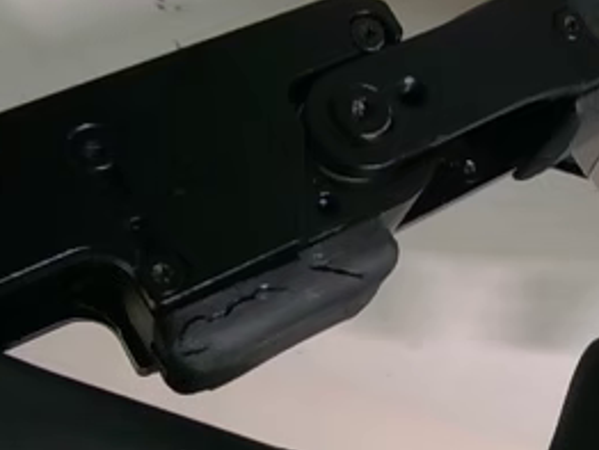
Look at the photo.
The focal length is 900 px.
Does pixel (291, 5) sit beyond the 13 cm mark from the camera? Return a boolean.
True

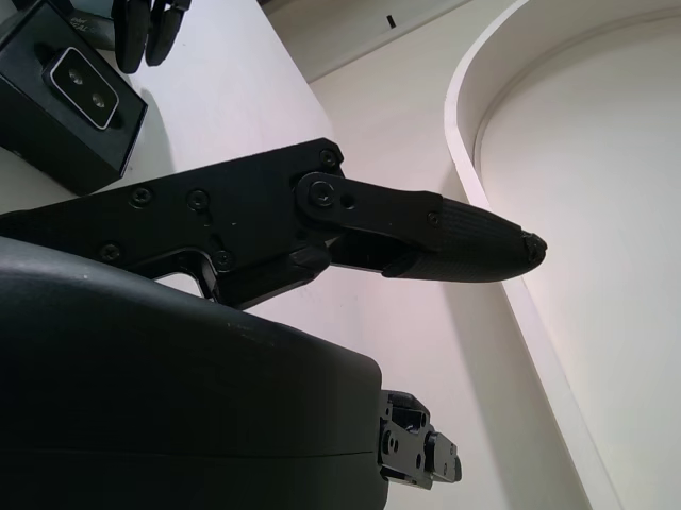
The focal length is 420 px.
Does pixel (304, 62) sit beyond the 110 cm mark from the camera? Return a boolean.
True

